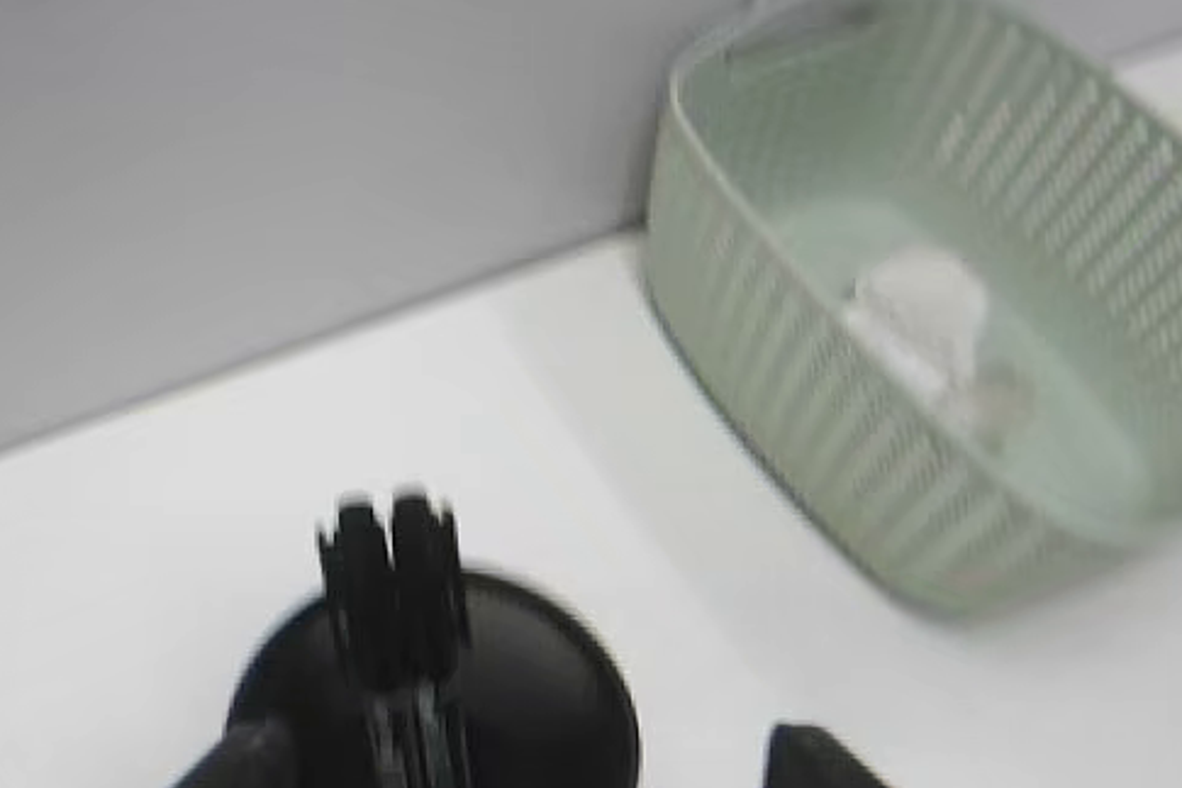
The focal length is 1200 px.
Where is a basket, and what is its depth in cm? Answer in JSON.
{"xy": [844, 130], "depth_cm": 44.7}
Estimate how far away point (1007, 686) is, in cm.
36.5
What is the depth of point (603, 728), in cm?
24.2
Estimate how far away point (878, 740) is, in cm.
35.1
